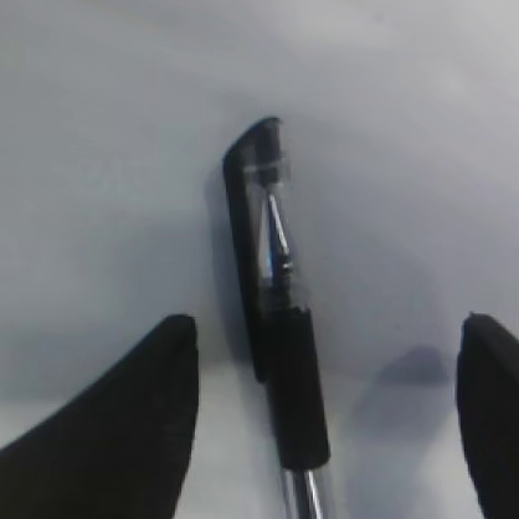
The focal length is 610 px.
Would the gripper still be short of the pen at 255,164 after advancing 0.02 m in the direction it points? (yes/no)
No
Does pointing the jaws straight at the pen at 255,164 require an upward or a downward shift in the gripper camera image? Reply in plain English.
Up, as the camera sees it.
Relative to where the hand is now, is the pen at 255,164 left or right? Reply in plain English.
The pen at 255,164? left.
